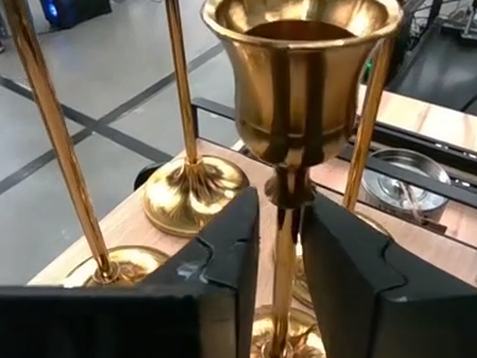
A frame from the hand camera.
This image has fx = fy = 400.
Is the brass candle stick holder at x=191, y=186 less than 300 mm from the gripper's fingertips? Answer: Yep.
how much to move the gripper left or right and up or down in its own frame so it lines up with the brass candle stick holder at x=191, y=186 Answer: Left: 43 mm and down: 49 mm.
